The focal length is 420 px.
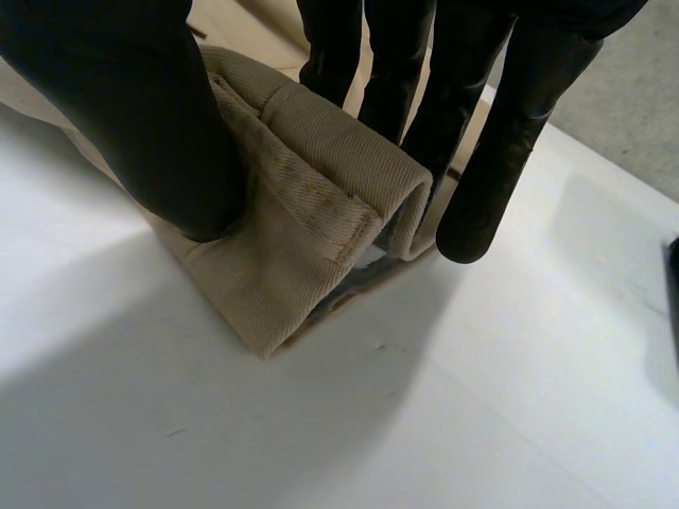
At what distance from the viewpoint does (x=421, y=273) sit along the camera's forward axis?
17.1cm

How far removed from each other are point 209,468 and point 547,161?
39.0 centimetres

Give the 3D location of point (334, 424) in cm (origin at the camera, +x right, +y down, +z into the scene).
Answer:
(0.0, 4.5, 10.9)

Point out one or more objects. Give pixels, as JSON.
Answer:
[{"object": "trousers", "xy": [277, 229]}]

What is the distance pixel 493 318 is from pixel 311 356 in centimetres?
8.8

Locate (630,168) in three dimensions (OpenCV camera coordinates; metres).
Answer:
(0.386, -0.109, 0.542)

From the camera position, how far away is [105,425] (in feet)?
0.290

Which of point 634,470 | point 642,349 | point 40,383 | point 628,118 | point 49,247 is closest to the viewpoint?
point 40,383

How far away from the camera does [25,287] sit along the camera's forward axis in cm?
10.0

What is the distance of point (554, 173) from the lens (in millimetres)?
363

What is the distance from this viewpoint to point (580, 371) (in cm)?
16.7

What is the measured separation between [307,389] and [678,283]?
0.296m

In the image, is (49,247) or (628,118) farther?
(628,118)

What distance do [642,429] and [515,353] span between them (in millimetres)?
55

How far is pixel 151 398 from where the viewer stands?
0.096 m

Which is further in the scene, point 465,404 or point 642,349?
point 642,349

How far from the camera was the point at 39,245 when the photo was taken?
0.111 meters

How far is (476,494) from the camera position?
10.9cm
